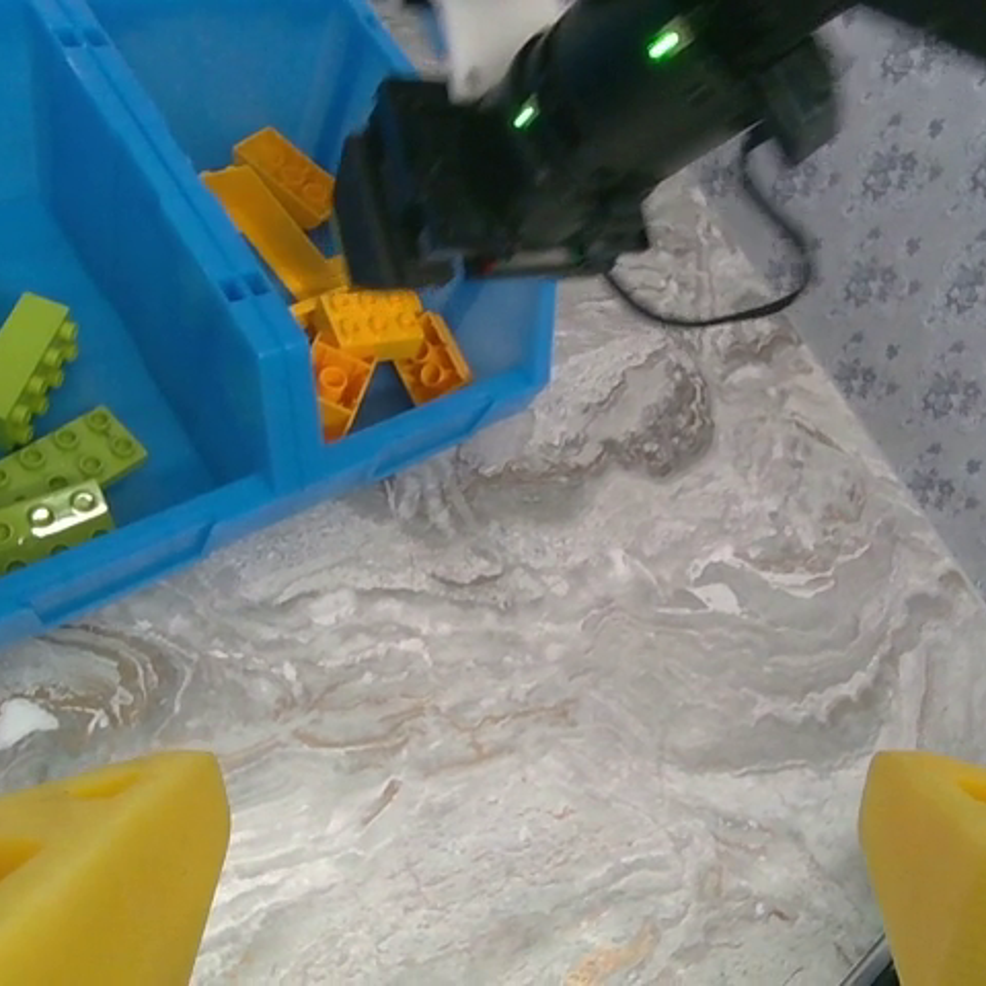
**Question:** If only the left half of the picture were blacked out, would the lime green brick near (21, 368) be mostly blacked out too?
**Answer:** Yes.

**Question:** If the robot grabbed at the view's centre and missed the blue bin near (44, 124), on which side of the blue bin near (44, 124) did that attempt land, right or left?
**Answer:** Right.

